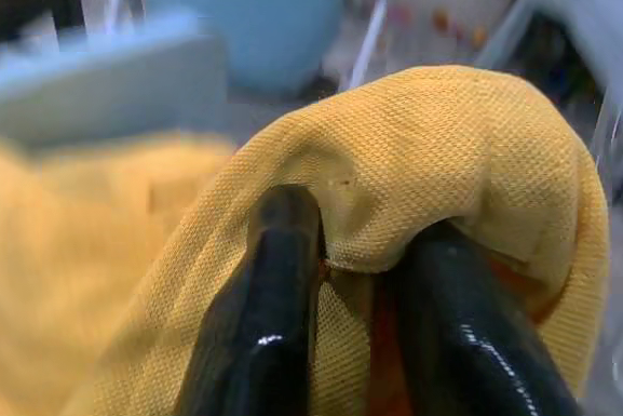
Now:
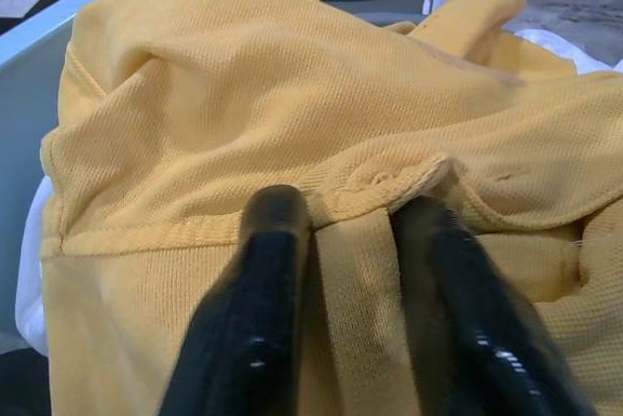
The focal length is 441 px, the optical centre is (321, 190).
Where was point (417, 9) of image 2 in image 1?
hidden
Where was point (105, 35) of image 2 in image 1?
[8, 175]
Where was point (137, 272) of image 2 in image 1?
out of view
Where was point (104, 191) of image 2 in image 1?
out of view
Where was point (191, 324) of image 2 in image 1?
on the gripper
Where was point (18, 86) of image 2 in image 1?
out of view
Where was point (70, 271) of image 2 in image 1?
out of view
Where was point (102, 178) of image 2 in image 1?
out of view
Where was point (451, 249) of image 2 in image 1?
on the gripper
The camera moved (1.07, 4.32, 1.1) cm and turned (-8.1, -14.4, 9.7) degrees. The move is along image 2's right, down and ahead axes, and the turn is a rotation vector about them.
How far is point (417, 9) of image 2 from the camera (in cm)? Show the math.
In image 1: hidden, so can't triangulate
Depth ≈ 65.8 cm
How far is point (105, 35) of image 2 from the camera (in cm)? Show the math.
In image 1: (8, 175)
Lens distortion: small
Corrected for the turn = (8, 175) rotated by (8.1, 14.4, -9.7) degrees = (147, 156)
Disparity in y = 156 - 35 = 121 px
Pixels from centre = 156 - 190 = -34 px
Depth = (focal length × move down - pixels from centre × move ahead) / disparity = (441 × 4.32 - (-34) × 1.1) / 121 = (1905.12 - (-37.4)) / 121 = 1942.52 / 121 = 16.1 cm
